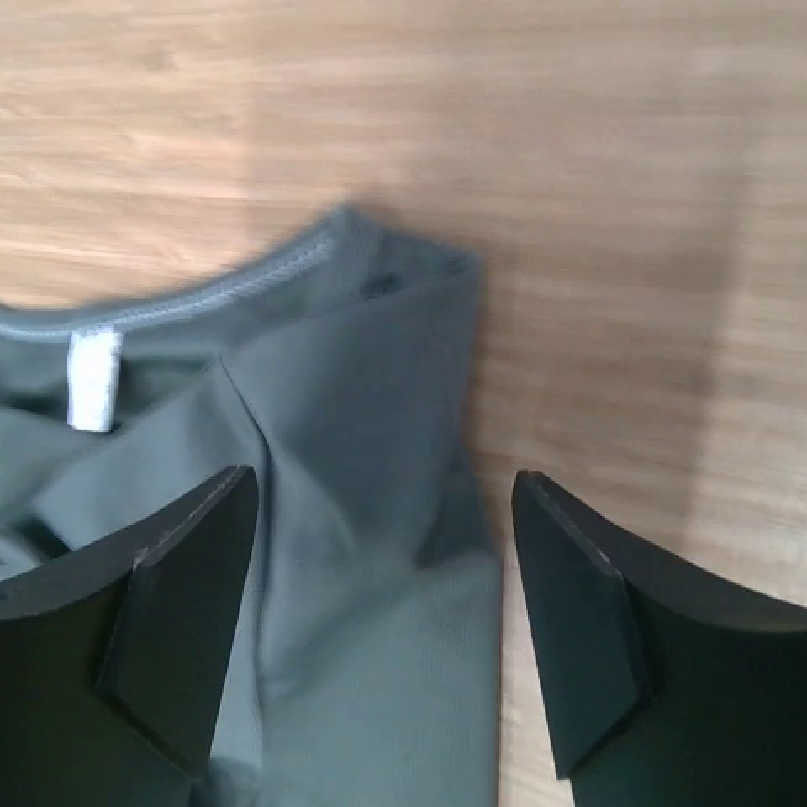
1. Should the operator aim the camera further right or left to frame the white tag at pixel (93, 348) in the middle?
Left.
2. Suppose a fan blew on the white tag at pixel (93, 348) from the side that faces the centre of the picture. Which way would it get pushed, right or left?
Left.
